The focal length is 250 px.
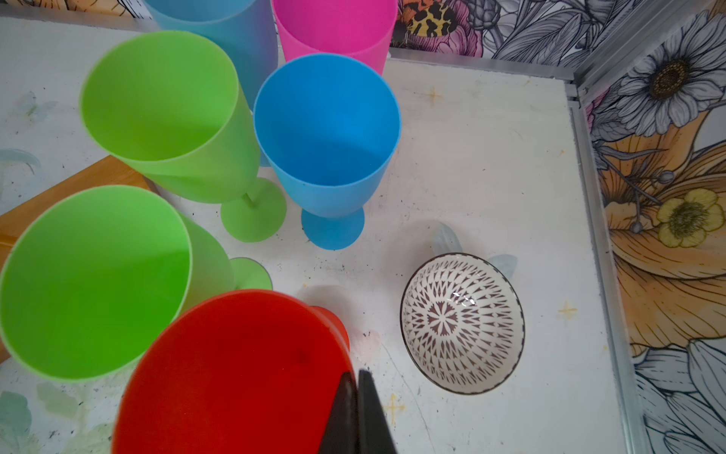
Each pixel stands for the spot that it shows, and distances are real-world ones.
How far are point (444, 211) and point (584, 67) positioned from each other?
343 mm

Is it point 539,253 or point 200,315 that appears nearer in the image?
point 200,315

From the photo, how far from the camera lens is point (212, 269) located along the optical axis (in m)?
0.138

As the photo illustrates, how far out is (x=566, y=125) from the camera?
1.181 feet

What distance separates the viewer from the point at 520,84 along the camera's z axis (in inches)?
14.65

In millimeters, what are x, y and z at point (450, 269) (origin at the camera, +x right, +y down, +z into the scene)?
(98, 29, 261)

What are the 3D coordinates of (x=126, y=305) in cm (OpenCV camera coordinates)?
(-14.1, 3.7, 15.6)

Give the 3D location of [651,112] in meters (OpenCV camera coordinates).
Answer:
(0.389, -0.158, 0.335)

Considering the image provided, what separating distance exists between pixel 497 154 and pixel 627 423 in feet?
1.182

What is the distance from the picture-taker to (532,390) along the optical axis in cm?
27.4

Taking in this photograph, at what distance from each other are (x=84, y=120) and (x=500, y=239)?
371 millimetres

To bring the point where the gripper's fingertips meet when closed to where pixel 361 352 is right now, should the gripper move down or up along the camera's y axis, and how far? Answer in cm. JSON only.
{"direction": "down", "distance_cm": 6.1}

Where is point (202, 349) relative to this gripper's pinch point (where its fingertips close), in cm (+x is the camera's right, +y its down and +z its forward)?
(-6.3, -0.8, 1.2)

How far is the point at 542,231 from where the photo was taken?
31.8 centimetres

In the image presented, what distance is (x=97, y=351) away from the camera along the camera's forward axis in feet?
0.422

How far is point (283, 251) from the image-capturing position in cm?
29.1

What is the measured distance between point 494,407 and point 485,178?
0.249m

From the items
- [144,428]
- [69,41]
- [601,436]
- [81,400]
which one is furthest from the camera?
[69,41]

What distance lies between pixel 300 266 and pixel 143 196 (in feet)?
0.569

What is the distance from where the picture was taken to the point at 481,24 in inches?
14.18

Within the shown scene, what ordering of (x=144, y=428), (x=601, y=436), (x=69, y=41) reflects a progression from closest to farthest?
(x=144, y=428), (x=601, y=436), (x=69, y=41)

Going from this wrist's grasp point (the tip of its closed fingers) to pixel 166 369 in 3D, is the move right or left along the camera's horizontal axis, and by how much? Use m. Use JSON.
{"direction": "left", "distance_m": 0.070}

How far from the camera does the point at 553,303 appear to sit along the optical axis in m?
0.298

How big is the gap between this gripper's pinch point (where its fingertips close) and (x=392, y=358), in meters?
0.194

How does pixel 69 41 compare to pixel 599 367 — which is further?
pixel 69 41

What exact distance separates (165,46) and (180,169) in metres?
0.078
